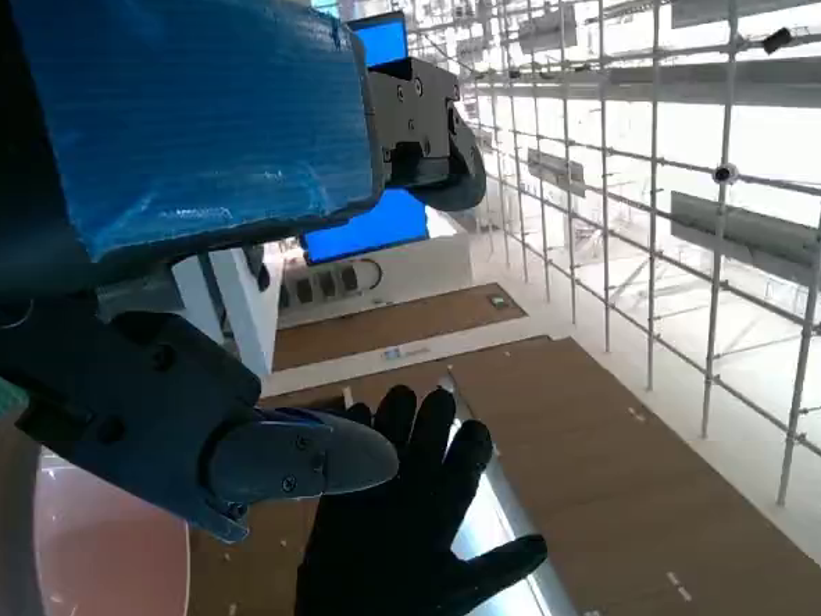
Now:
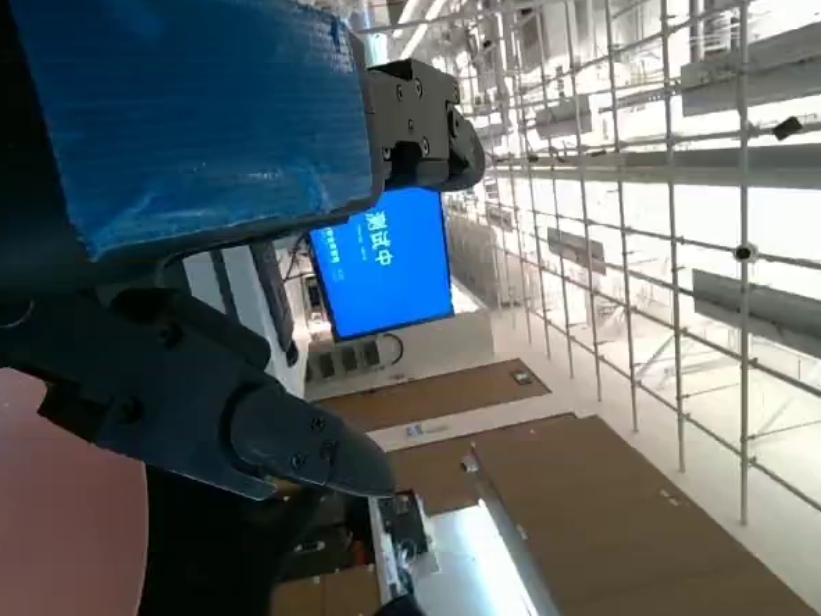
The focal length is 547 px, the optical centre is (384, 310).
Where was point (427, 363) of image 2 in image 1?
[405, 288]
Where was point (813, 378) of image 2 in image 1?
[779, 299]
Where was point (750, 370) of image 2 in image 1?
[721, 292]
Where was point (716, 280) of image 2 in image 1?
[693, 202]
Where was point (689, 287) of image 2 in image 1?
[667, 209]
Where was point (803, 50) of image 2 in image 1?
out of view
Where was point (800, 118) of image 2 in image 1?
[792, 30]
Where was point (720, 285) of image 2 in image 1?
[697, 207]
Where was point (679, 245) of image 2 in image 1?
[660, 166]
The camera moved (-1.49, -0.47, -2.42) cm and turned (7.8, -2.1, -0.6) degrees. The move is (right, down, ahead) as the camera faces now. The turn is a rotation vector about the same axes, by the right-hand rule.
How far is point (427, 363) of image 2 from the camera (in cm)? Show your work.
In image 1: (405, 288)
Lens distortion: small
Without the rotation = (405, 288) rotated by (-7.8, 2.1, 0.6) degrees = (425, 363)
Parallax in x = 425 - 427 = -2 px, too small to triangulate
Estimated depth ≈ 483.7 cm
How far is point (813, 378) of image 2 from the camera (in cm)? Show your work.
In image 1: (779, 299)
Lens distortion: small
Without the rotation = (779, 299) rotated by (-7.8, 2.1, 0.6) degrees = (813, 379)
Parallax in y = 379 - 378 = 1 px, too small to triangulate
Estimated depth ≈ 272.4 cm
